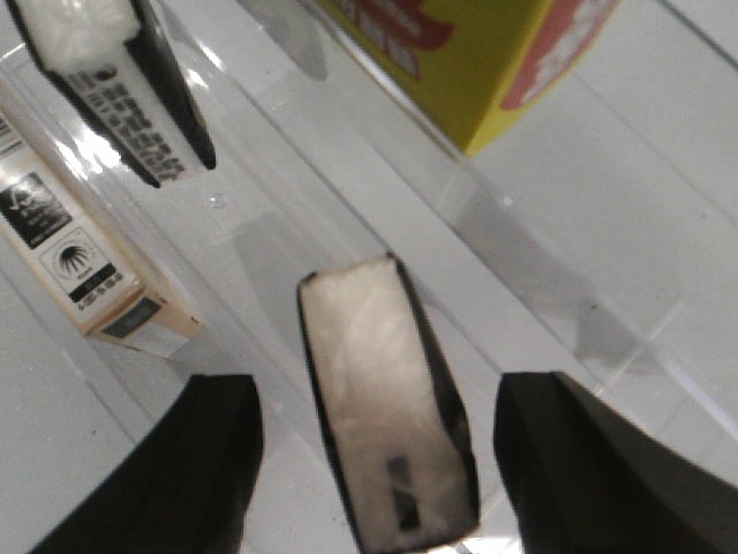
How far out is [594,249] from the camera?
0.282 meters

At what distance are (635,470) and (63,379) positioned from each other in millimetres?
240

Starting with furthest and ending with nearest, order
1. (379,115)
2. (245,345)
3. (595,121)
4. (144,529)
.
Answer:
(595,121) → (245,345) → (379,115) → (144,529)

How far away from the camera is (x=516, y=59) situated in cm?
9.3

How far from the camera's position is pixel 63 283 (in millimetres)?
172

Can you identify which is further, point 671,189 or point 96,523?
point 671,189

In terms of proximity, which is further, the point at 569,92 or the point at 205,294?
the point at 569,92

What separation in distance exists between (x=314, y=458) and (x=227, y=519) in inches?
6.43

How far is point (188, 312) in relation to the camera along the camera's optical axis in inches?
9.14

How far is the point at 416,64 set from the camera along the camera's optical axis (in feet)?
0.385

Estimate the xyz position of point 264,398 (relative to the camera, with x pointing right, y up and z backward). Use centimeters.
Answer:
(-4.5, -6.0, -25.3)

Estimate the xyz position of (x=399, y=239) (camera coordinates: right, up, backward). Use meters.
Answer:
(0.017, 0.012, -0.275)

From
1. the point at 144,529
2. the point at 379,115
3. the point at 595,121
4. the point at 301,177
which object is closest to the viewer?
the point at 144,529

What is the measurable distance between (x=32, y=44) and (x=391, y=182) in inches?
7.01

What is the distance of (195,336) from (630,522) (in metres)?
0.210

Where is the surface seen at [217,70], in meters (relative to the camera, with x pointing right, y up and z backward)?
(-0.075, 0.098, -0.290)

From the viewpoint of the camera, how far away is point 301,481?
246mm

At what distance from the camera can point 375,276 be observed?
0.115 meters

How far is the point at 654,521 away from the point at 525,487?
0.092 feet

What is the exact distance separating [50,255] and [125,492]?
4.50 inches

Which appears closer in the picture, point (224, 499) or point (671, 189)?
point (224, 499)

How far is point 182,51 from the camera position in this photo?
29.1cm

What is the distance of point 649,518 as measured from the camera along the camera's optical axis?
2.95 inches
